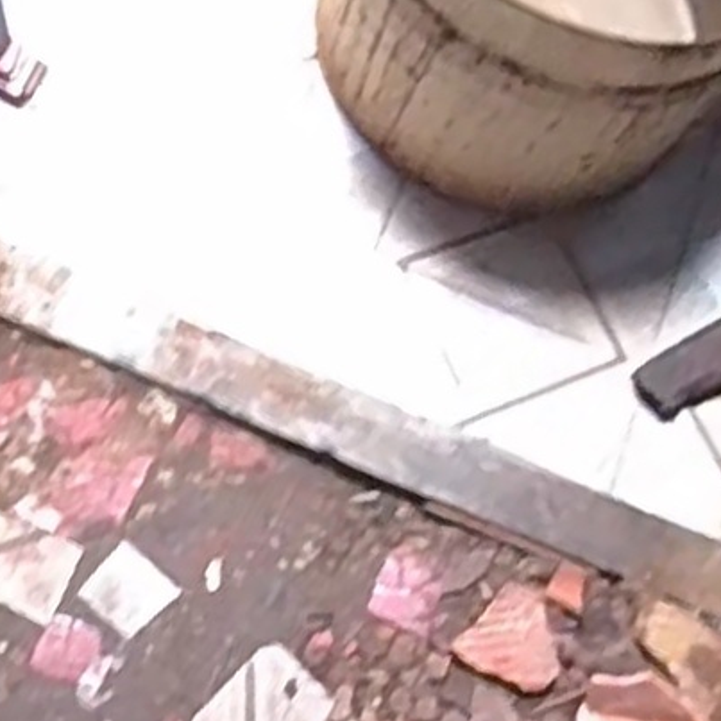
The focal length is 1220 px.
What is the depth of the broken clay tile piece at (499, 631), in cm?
138.5
